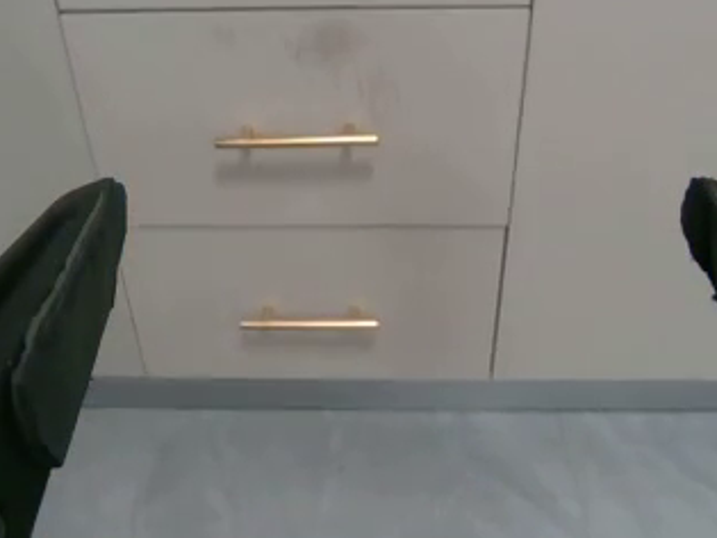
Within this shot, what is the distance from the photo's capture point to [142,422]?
98.3cm

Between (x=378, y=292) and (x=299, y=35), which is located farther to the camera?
(x=378, y=292)

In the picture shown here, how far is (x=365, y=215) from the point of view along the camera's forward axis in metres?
0.76

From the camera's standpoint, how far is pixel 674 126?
0.70m

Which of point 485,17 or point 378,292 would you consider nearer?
point 485,17

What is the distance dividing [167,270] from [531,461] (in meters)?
0.49

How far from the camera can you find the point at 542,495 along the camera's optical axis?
0.89 meters

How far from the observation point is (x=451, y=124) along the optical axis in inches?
27.31

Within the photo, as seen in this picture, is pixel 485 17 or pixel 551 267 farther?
pixel 551 267

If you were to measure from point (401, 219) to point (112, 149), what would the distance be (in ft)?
0.98

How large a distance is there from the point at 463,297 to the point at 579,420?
0.26 metres

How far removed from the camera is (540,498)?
88.7 cm

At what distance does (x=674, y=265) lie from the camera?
804 mm

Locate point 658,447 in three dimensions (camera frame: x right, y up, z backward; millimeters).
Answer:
(369, -219, -928)

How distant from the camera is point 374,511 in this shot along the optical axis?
88.0cm

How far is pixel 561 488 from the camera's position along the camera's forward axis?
2.938 feet

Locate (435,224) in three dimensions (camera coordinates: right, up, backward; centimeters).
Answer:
(7.9, 4.7, -77.0)

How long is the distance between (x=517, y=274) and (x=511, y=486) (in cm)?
26.5

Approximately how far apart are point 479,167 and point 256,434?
45.8cm

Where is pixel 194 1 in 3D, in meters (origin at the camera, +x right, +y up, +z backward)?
(-0.142, 0.230, -0.617)
